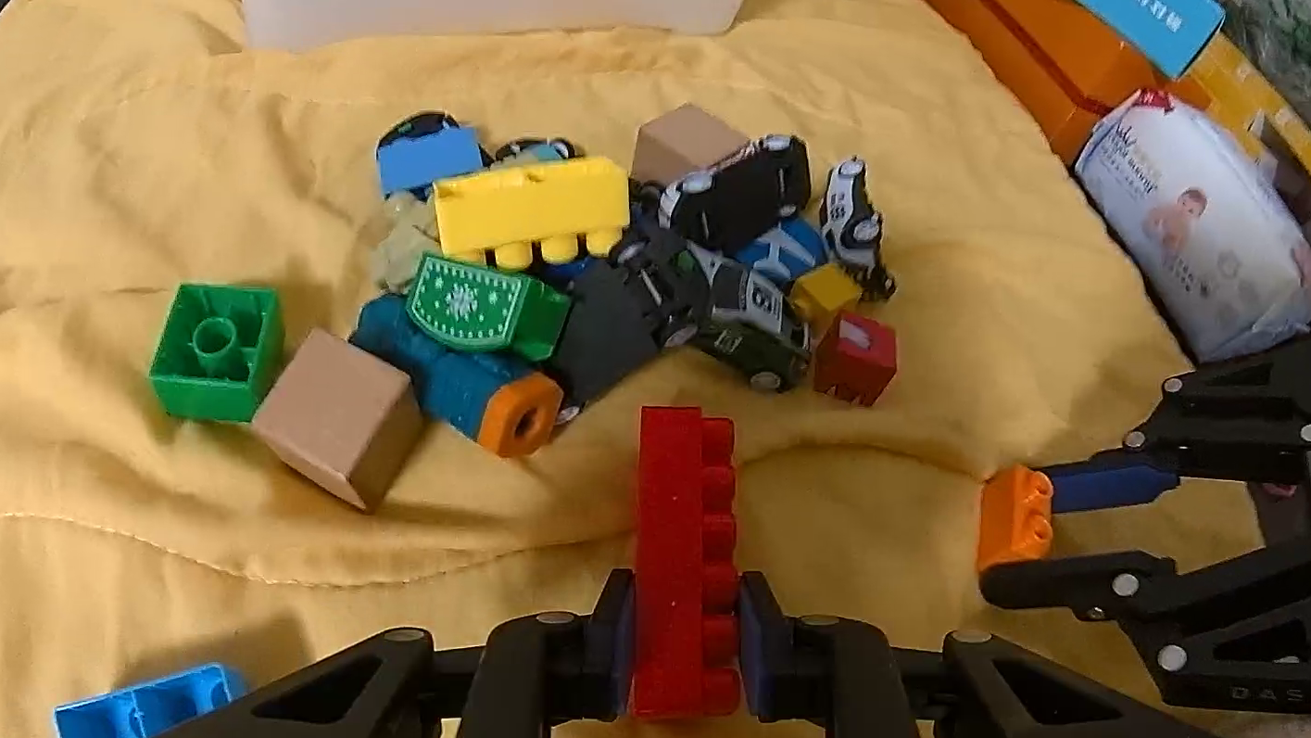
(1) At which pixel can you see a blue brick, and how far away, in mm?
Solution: x=145, y=711, 102 millimeters
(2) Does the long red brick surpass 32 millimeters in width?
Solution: no
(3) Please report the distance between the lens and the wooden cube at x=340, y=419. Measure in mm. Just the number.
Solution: 136
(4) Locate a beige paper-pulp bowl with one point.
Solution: beige paper-pulp bowl not found
